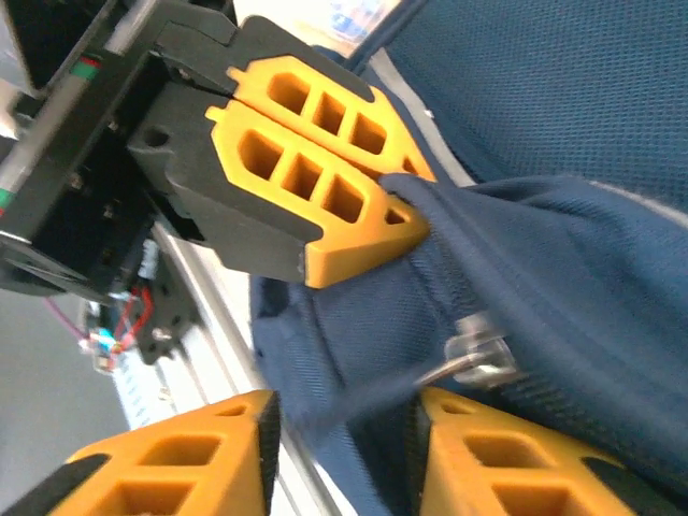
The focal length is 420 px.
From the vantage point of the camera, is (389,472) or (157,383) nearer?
(389,472)

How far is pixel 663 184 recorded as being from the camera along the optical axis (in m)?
0.125

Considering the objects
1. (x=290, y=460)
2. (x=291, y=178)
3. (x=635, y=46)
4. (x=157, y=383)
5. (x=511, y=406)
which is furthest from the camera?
(x=157, y=383)

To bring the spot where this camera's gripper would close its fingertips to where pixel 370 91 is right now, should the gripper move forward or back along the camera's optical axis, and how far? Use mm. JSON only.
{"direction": "forward", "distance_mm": 26}

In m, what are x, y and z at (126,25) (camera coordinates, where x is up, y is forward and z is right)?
(0.057, 0.104, -0.053)

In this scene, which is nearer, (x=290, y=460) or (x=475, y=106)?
(x=475, y=106)

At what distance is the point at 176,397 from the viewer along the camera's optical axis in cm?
35.0

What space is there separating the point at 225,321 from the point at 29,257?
10.00 inches

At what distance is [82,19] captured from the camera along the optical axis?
111 millimetres

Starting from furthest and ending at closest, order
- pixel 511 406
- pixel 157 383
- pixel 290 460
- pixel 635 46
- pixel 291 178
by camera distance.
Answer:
1. pixel 157 383
2. pixel 290 460
3. pixel 635 46
4. pixel 291 178
5. pixel 511 406

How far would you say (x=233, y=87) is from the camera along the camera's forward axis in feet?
0.339

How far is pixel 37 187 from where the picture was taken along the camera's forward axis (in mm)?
87

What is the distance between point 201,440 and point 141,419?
34.9cm

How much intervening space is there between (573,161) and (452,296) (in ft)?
0.244

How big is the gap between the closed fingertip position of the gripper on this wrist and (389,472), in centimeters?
1.9

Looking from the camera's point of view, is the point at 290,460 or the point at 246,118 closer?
the point at 246,118

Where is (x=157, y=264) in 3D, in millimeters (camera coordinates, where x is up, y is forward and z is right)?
(-9, 388, -169)

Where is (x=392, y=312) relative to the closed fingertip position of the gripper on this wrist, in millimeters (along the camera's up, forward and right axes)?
(19, 17, 13)

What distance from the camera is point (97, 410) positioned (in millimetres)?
403

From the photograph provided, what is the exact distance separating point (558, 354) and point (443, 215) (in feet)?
0.114

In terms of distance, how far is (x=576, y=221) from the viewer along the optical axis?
3.48 inches

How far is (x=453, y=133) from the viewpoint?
0.174 metres

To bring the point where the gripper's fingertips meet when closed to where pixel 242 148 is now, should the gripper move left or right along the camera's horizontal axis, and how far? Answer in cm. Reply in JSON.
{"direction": "left", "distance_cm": 2.5}

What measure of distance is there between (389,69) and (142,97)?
13.6 cm

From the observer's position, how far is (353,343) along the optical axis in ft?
0.365

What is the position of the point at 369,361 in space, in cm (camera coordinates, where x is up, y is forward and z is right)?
(-2.7, 10.7, 0.7)

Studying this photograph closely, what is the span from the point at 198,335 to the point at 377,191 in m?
0.286
